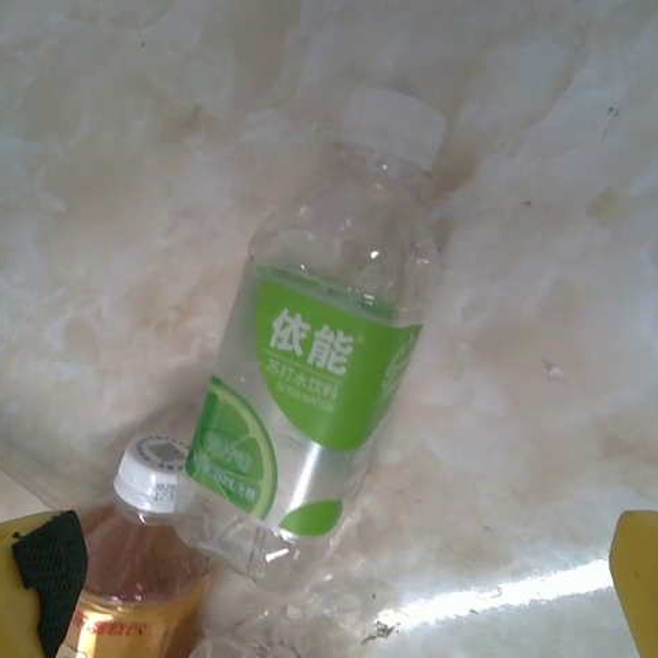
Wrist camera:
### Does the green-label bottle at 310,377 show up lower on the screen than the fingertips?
No.

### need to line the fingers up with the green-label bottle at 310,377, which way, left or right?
Left.

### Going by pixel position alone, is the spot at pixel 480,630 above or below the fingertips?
Below.

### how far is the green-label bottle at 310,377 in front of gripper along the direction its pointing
6.9 centimetres.

